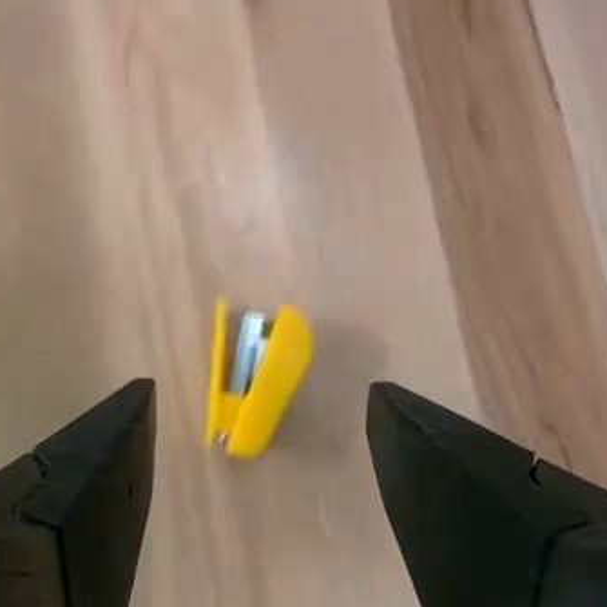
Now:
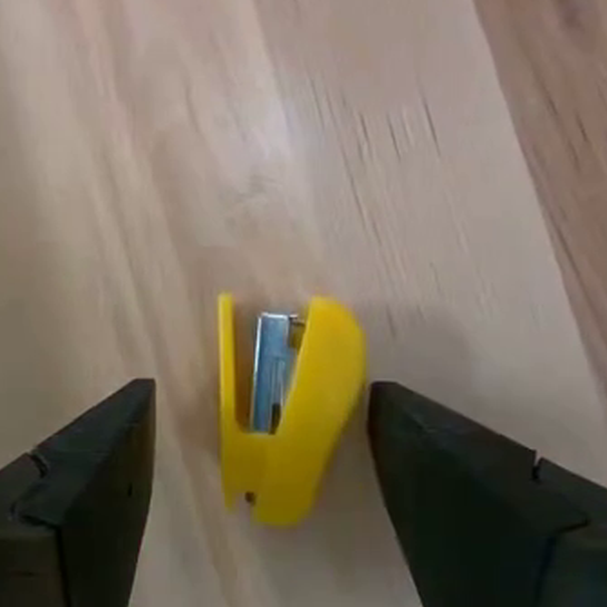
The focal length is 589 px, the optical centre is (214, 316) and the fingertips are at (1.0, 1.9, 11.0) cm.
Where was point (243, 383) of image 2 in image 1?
[228, 362]
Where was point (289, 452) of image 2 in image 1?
[255, 408]
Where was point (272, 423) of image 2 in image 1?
[245, 389]
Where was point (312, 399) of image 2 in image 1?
[275, 374]
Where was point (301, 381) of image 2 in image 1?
[268, 362]
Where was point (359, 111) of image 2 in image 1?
[328, 181]
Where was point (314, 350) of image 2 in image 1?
[279, 342]
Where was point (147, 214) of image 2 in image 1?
[171, 242]
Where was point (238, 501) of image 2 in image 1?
[216, 437]
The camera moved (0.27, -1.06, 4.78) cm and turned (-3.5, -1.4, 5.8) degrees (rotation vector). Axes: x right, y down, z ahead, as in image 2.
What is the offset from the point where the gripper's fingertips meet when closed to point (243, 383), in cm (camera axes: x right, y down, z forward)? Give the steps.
Same point in image 1: (228, 362)
Lens distortion: small
Without the rotation = (228, 362) rotated by (3.5, 1.4, -5.8) degrees = (245, 324)
Shift in y = 324 - 383 = -59 px
Pixels from centre = 324 - 316 = 8 px
Depth = (focal length · move down - pixels from centre · move ahead) / shift = (589 · (-1.06) - 8 · 4.78) / (-59) = (-624.34 - 38.24) / (-59) = -662.58 / (-59) = 11.2 cm
Right of the camera = (x - centre x) · depth / focal length = (243 - 214) · 11.2 / 589 = 0.6 cm
Down from the camera = (y - centre y) · depth / focal length = (383 - 316) · 11.2 / 589 = 1.3 cm
Offset = (right, down, depth) - fingertips = (0.6, 1.3, 11.2) - (1.0, 1.9, 11.0) = (-0.4, -0.6, 0.2) cm
Is that point where the fingertips would close? yes
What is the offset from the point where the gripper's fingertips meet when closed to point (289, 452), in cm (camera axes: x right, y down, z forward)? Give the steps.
Same point in image 1: (255, 408)
Lens distortion: small
Without the rotation = (255, 408) rotated by (3.5, 1.4, -5.8) degrees = (276, 366)
Shift in y = 366 - 452 = -86 px
Pixels from centre = 366 - 316 = 50 px
Depth = (focal length · move down - pixels from centre · move ahead) / shift = (589 · (-1.06) - 50 · 4.78) / (-86) = (-624.34 - 239) / (-86) = -863.34 / (-86) = 10.0 cm
Right of the camera = (x - centre x) · depth / focal length = (289 - 214) · 10.0 / 589 = 1.3 cm
Down from the camera = (y - centre y) · depth / focal length = (452 - 316) · 10.0 / 589 = 2.3 cm
Offset = (right, down, depth) - fingertips = (1.3, 2.3, 10.0) - (1.0, 1.9, 11.0) = (0.3, 0.4, -1.0) cm
Is that point where the fingertips would close? yes
